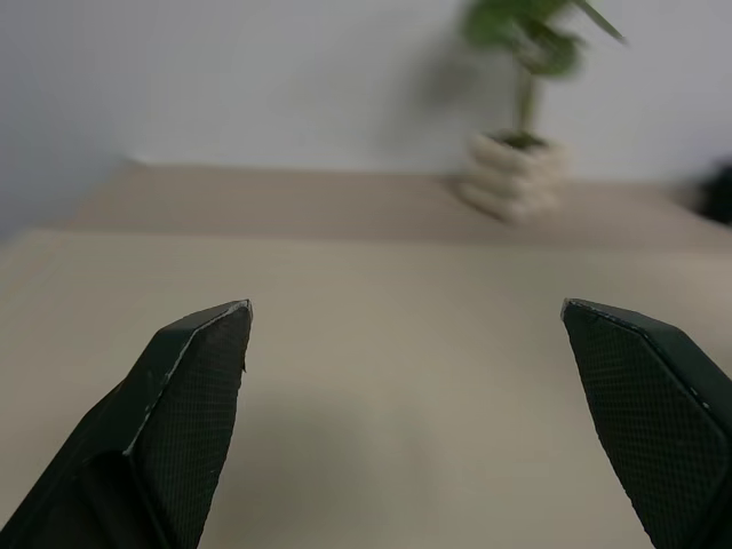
- Tell me the distance between pixel (630,378) and pixel (85,424). In inches, please.
- Approx. 3.3 in.
- need distance pixel (223,337) to pixel (548,42)
In inches, please.
- Approx. 19.3 in.
- Could you tell me how far apart pixel (622,447) and pixel (190,464) really are, in inches?
- Approx. 2.9 in.
- What's the z-distance of pixel (190,464) from the camera, in inches?
- Approx. 2.7 in.
- In terms of distance to the camera, which is greater: pixel (548,42) or pixel (622,447)?
- Pixel (548,42).
